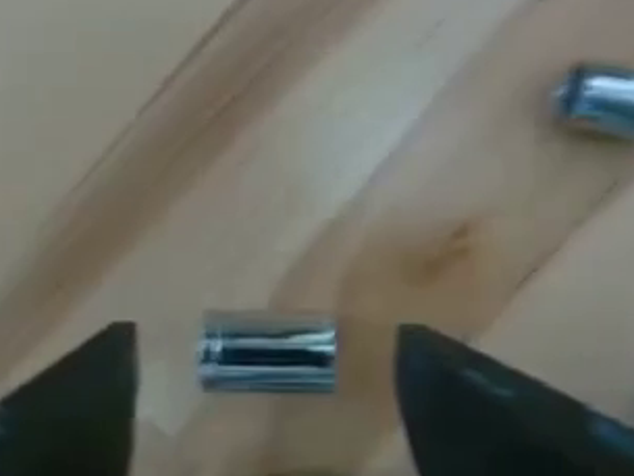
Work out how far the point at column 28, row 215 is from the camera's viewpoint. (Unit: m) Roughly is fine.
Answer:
0.14 m
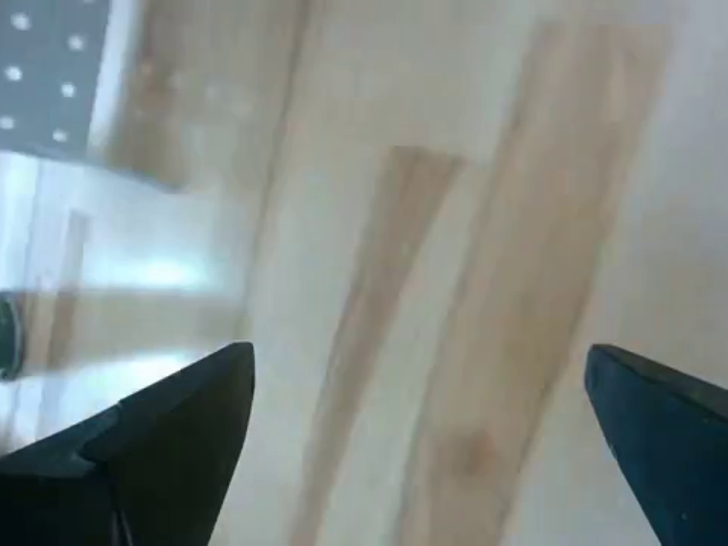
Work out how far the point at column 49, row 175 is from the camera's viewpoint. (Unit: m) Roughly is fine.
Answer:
0.35 m
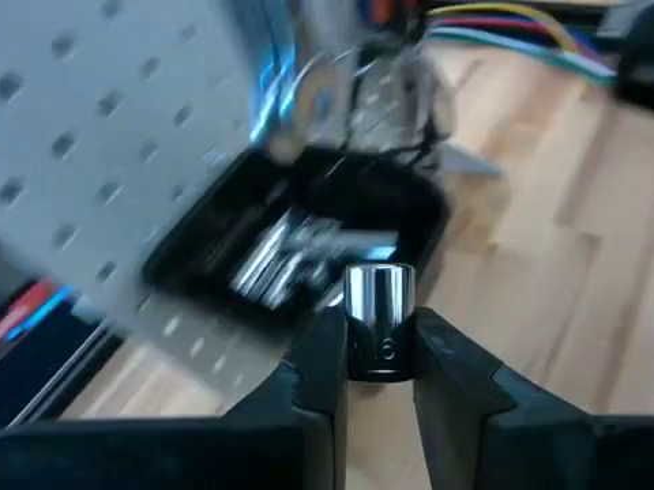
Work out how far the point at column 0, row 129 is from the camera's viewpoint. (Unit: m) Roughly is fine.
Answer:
0.15 m
